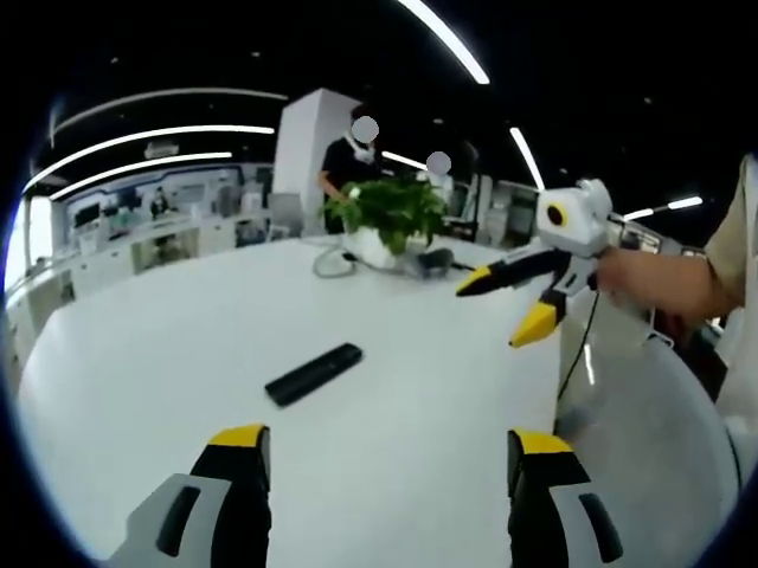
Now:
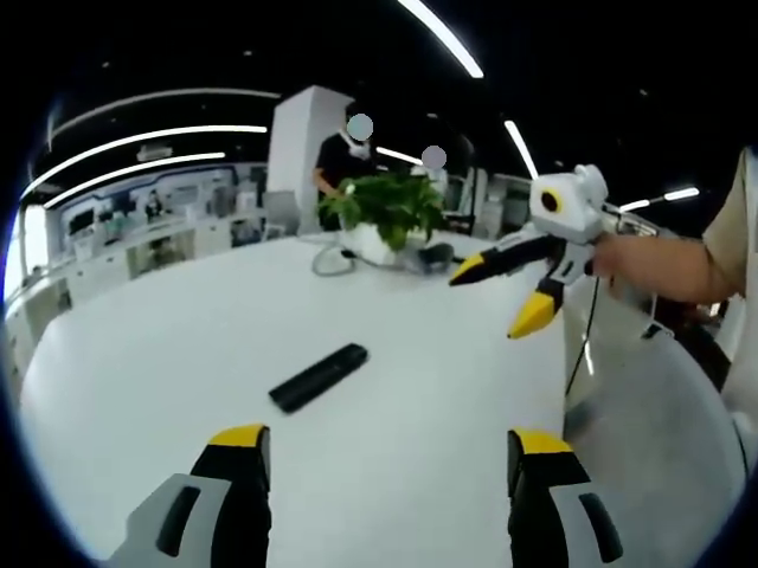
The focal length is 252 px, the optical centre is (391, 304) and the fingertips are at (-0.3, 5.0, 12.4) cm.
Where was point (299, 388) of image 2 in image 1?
[294, 383]
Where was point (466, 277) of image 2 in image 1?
[472, 288]
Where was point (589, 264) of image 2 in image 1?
[592, 277]
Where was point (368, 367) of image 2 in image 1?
[364, 366]
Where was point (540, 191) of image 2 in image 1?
[546, 205]
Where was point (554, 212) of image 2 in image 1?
[560, 226]
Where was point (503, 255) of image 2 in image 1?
[510, 268]
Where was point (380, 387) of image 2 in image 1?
[377, 387]
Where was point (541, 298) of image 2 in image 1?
[544, 308]
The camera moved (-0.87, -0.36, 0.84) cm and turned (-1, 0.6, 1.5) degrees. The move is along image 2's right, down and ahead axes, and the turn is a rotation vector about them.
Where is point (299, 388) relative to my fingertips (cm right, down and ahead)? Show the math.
In image 1: (294, 383)
Lens distortion: small
With the camera's turn undone = (294, 383) rotated by (1, -0.6, -1.5) degrees = (294, 381)
Shift in y = 381 - 388 = -7 px, too small to triangulate
Depth by eye ≈ 27.1 cm
Right of the camera ≈ -10.9 cm
Down from the camera ≈ 10.0 cm
From the fingertips = (right, down, depth) - fingertips = (-10.9, 10.0, 27.1) - (-0.3, 5.0, 12.4) = (-10.6, 5.0, 14.7) cm
Would closing now pinch that exact spot? no
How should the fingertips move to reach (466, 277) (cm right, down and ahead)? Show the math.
In image 1: (472, 288)
Lens distortion: small
With the camera's turn undone = (472, 288) rotated by (1, -0.6, -1.5) degrees = (469, 282)
Shift in y = 282 - 277 = 5 px, too small to triangulate
Depth by eye ≈ 27.6 cm
Right of the camera ≈ 8.4 cm
Down from the camera ≈ -3.0 cm
From the fingertips = (right, down, depth) - fingertips = (8.4, -3.0, 27.6) - (-0.3, 5.0, 12.4) = (8.7, -8.0, 15.2) cm
Would closing now pinch that exact spot? no
